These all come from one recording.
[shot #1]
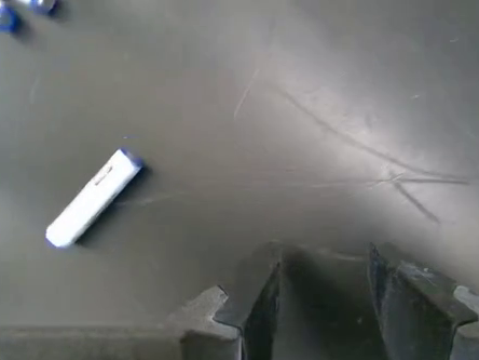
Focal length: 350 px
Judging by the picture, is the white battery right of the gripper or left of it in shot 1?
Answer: left
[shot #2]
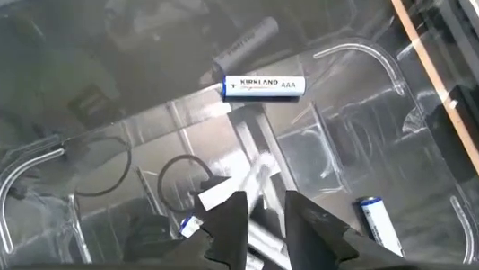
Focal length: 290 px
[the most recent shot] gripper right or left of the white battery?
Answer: left
